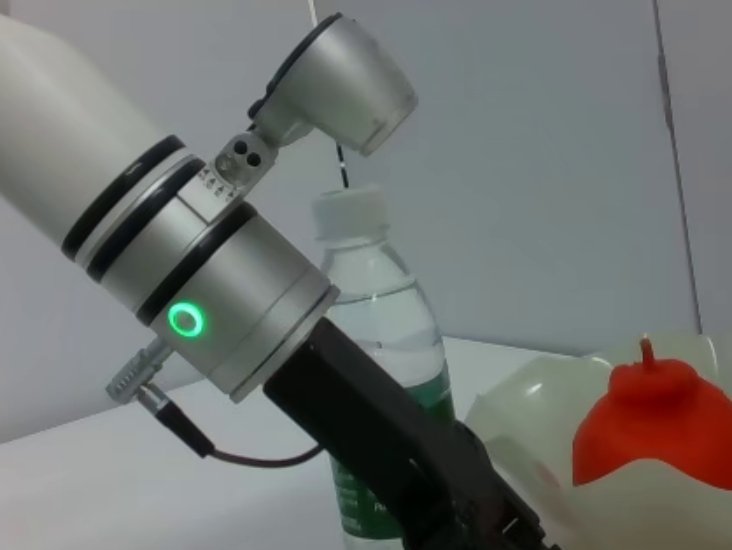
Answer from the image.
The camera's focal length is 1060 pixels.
distance the surface at x=200, y=62 to the bottle seen at x=391, y=319 = 55.8 centimeters
